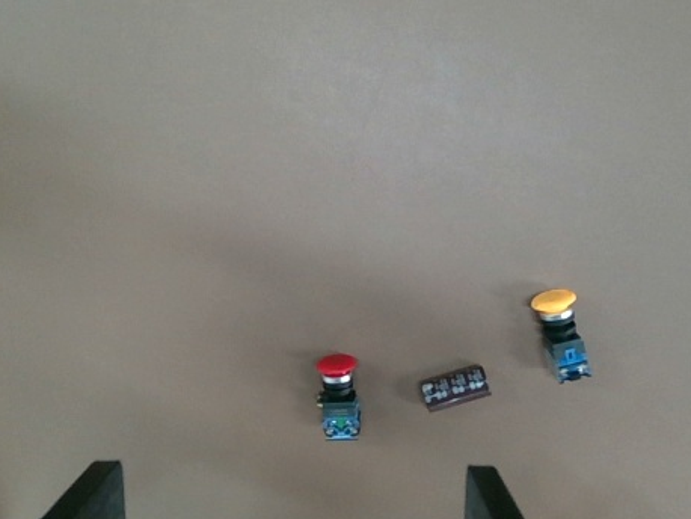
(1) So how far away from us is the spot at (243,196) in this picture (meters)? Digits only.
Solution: 0.562
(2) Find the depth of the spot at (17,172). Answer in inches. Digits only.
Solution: 22.7
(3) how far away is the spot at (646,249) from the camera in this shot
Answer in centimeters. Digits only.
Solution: 54.0
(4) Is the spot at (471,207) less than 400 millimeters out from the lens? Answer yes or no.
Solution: No
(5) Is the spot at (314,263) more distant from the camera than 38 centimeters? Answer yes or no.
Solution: Yes
